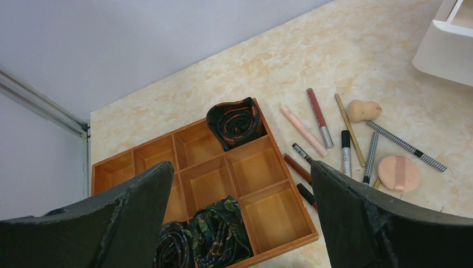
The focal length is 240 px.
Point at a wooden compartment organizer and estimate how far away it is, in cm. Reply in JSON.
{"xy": [244, 173], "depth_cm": 43.3}
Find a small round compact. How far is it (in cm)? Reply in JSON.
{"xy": [398, 170], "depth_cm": 36.2}
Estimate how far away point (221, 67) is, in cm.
58.6
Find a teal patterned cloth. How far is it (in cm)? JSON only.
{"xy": [216, 231], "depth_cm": 33.2}
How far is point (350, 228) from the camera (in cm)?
9.3
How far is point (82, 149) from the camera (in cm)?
61.0
